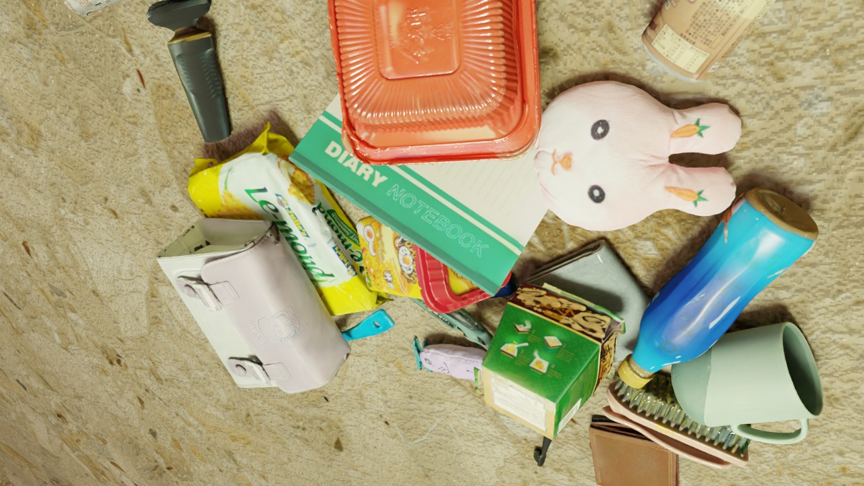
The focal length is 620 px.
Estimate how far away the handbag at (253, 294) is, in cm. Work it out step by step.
Edges: (200, 219), (310, 390)
Physical size ≈ 23.0 cm
Size in pixels = sqrt((310 - 200)^2 + (390 - 219)^2) = 203 px
Depth = focal length * physical size / size in pixels = 620 * 23.0 / 203 = 70.2 cm
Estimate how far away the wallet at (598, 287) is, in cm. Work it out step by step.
Edges: (539, 267), (632, 350)
Physical size ≈ 12.7 cm
Size in pixels = sqrt((632 - 539)^2 + (350 - 267)^2) = 125 px
Depth = focal length * physical size / size in pixels = 620 * 12.7 / 125 = 63.0 cm
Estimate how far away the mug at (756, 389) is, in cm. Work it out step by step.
Edges: (671, 384), (821, 385)
Physical size ≈ 13.9 cm
Size in pixels = sqrt((821 - 671)^2 + (385 - 384)^2) = 150 px
Depth = focal length * physical size / size in pixels = 620 * 13.9 / 150 = 57.5 cm
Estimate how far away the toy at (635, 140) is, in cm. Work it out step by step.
Edges: (536, 143), (736, 143)
Physical size ≈ 16.2 cm
Size in pixels = 736 - 536 = 200 px
Depth = focal length * physical size / size in pixels = 620 * 16.2 / 200 = 50.2 cm
